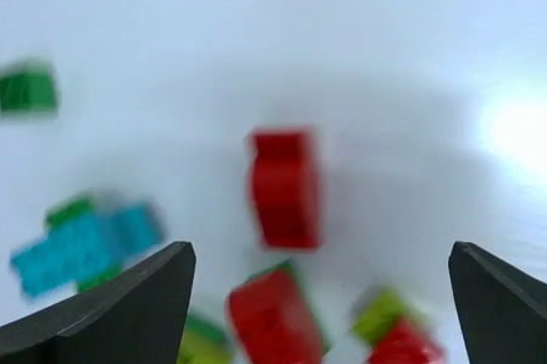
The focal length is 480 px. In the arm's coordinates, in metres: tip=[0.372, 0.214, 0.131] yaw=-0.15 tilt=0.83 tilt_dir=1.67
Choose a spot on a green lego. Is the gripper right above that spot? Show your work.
Green lego: at (23, 84)
Where the gripper would land: (387, 203)
Offset right in the picture ≈ -0.241 m
Offset up in the picture ≈ 0.078 m
Picture right, in the arm's axes = (cos(yaw), sin(yaw)) = (cos(-0.15), sin(-0.15)) = (0.989, -0.149)
Picture up, in the arm's axes = (-sin(yaw), cos(yaw)) = (0.149, 0.989)
Move = offset right · picture right + offset up · picture up = -0.241 · (0.989, -0.149) + 0.078 · (0.149, 0.989) = (-0.227, 0.113) m
New position = tip + move = (0.372, 0.214) + (-0.227, 0.113) = (0.145, 0.327) m
Distance to move = √((-0.227)² + 0.113²) = 0.254 m
Lined up (within 0.02 m)? 0.254 ≥ 0.02, so no
